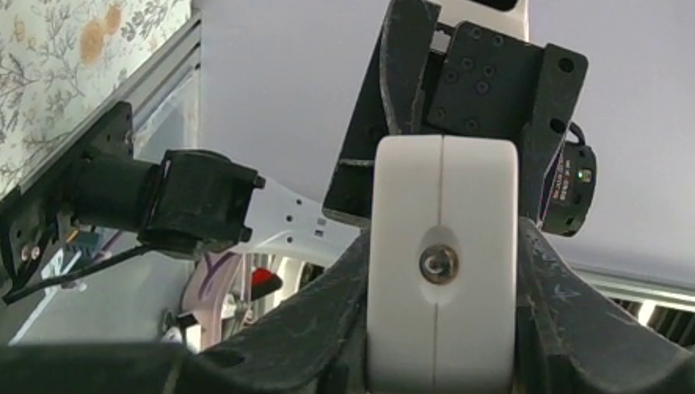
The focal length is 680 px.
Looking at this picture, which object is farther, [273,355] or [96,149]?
[96,149]

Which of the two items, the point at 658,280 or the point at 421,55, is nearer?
the point at 421,55

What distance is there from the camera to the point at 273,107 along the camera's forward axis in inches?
36.28

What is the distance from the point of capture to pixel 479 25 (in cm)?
31.1

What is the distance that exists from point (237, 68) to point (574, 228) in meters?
0.61

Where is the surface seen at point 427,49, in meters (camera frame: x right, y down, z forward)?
(0.034, -0.061, 0.276)

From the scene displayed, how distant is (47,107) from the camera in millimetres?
567

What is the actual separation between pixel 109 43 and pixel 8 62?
147 millimetres

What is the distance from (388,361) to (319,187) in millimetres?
898

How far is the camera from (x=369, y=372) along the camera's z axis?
3.61 inches

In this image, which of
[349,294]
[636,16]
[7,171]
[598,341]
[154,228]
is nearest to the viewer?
[598,341]

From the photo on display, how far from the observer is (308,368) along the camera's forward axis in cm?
8.0

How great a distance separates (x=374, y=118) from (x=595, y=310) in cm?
20.2

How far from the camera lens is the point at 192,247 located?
1.942ft

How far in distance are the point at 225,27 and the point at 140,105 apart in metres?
0.18

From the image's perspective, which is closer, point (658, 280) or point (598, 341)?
point (598, 341)

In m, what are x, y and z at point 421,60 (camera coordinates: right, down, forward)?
(0.030, -0.055, 0.270)

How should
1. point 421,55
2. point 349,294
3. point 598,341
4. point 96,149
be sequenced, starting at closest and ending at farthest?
1. point 598,341
2. point 349,294
3. point 421,55
4. point 96,149

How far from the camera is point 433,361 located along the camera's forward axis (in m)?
0.09

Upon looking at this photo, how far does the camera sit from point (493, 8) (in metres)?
0.31

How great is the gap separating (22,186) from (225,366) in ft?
1.75

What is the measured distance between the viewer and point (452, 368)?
3.42 inches

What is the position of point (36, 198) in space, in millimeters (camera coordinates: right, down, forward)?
(-232, -1, 563)
